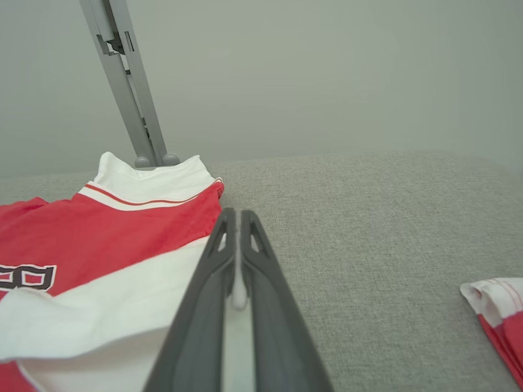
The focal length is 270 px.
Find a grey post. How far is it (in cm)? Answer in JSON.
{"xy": [125, 81], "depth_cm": 55.6}
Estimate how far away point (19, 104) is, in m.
0.584
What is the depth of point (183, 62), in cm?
53.0
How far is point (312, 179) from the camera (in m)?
0.288
